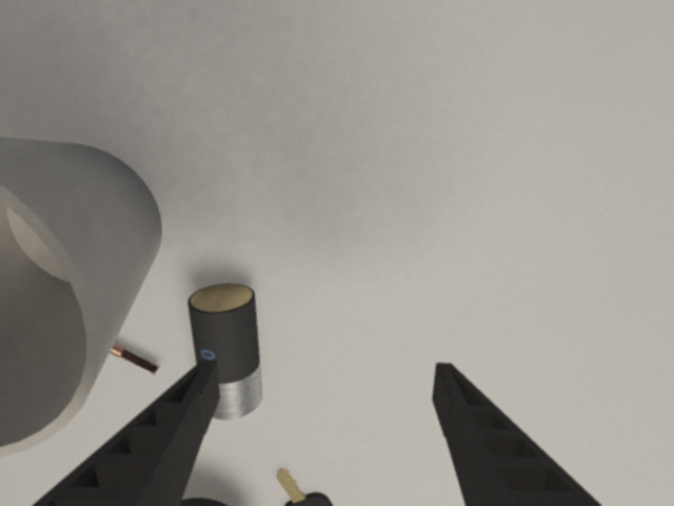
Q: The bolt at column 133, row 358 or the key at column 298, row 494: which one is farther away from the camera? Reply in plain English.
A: Farther: the key
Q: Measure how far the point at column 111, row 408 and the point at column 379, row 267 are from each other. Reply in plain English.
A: About 14.4 centimeters, straight-line.
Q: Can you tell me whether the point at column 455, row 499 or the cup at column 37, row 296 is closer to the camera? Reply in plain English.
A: Closer: the cup at column 37, row 296
